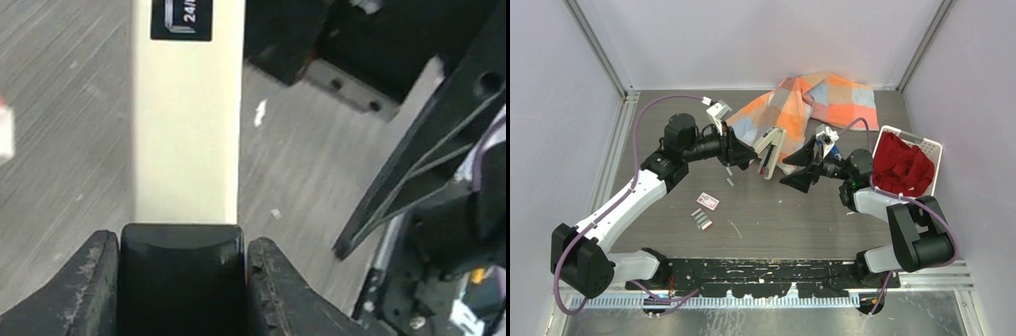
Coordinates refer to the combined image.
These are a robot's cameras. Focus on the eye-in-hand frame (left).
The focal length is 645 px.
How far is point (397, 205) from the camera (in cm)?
25.3
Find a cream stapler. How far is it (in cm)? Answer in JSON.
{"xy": [191, 36], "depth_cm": 12.7}
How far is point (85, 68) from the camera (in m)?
0.478
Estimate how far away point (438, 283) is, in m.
0.559
